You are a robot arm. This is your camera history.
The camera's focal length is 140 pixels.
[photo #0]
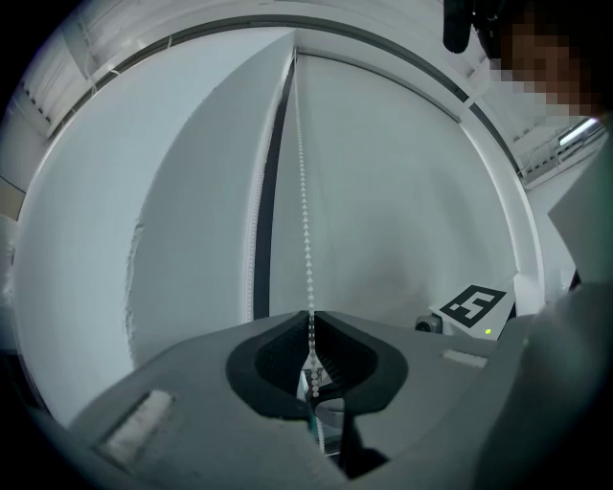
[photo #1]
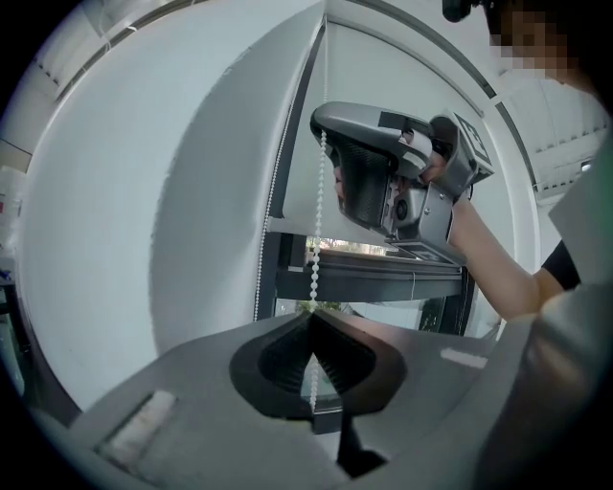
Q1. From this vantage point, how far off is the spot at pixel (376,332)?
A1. 6.6 cm.

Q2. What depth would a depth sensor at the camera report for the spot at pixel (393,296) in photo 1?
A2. 35.7 cm.

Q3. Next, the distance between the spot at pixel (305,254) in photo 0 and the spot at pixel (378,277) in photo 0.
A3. 13.8 cm.

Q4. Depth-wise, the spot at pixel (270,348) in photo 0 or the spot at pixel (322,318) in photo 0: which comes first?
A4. The spot at pixel (270,348) in photo 0.

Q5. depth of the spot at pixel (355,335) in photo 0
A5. 6.7 cm.

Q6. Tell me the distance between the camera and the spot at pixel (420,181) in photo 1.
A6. 11.3 cm.

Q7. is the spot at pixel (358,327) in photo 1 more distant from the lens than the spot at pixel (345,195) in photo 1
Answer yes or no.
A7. No.

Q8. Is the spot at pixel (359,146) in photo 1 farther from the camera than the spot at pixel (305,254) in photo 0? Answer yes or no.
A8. No.

